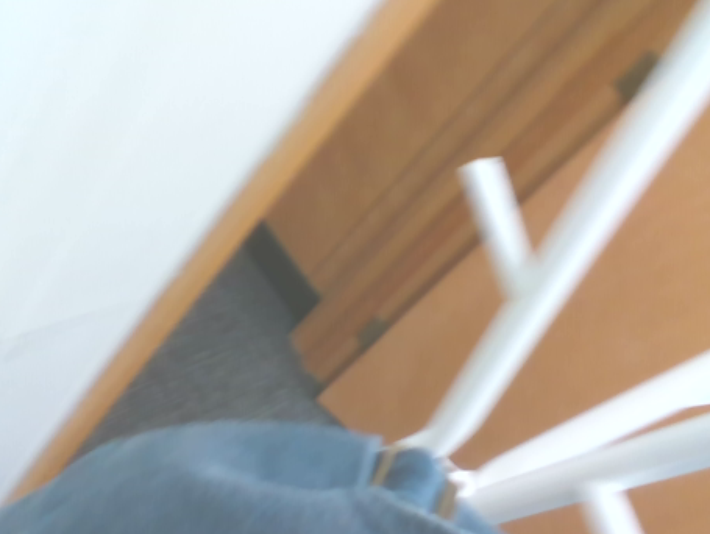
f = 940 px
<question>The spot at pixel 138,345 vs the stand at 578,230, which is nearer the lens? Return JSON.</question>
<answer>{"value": "stand at 578,230"}</answer>
